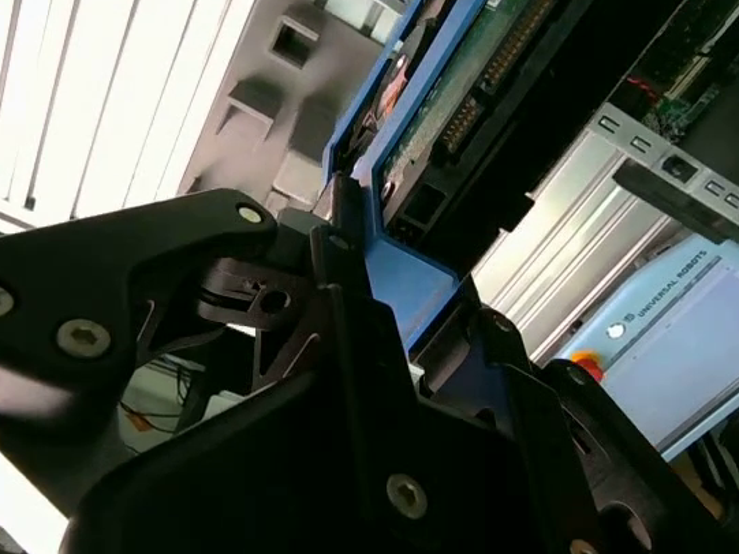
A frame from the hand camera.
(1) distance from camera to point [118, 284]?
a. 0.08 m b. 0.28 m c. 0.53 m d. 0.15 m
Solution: a.
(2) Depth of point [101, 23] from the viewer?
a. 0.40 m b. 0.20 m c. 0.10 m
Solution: a.
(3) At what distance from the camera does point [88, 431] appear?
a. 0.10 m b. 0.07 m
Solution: b.
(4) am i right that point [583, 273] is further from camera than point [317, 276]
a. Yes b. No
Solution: a.
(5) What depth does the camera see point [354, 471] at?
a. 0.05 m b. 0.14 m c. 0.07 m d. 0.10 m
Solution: c.
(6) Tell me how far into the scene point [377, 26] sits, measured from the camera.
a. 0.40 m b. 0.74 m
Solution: a.
